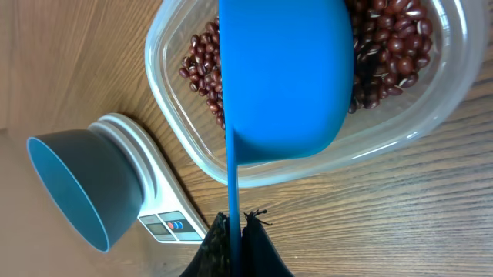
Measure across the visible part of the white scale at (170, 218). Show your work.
Physical span ≈ 21.5 cm
Edge pixels: (106, 115), (185, 243)
Apparent span = √((185 - 106)² + (243 - 115)²) = 150 px
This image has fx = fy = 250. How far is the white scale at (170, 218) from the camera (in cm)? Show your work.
Depth = focal length · physical span / apparent span = 250 · 21.5 / 150 = 35.8 cm
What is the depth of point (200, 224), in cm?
33.1
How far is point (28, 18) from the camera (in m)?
0.408
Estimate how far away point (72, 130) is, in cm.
29.9
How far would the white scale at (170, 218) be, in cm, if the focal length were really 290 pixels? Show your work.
Depth = focal length · physical span / apparent span = 290 · 21.5 / 150 = 41.6 cm
